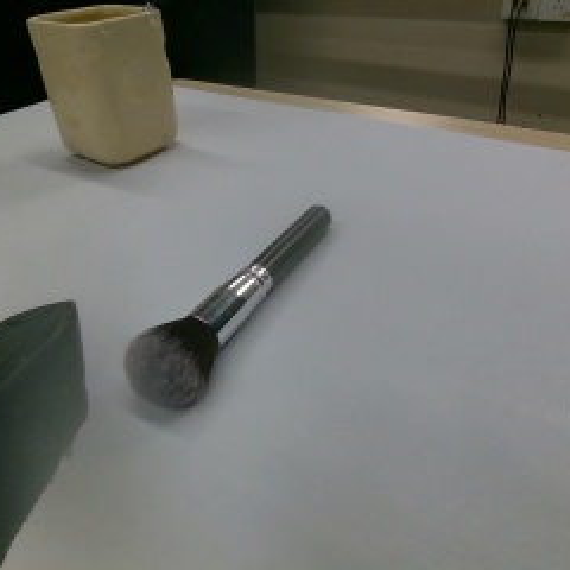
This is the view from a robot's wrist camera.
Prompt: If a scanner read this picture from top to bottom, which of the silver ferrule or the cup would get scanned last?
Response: The silver ferrule.

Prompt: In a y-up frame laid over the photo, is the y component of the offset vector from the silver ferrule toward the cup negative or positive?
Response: Positive.

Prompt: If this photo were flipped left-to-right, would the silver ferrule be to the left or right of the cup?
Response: Left.

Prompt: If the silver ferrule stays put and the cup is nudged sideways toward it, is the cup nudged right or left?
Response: Right.

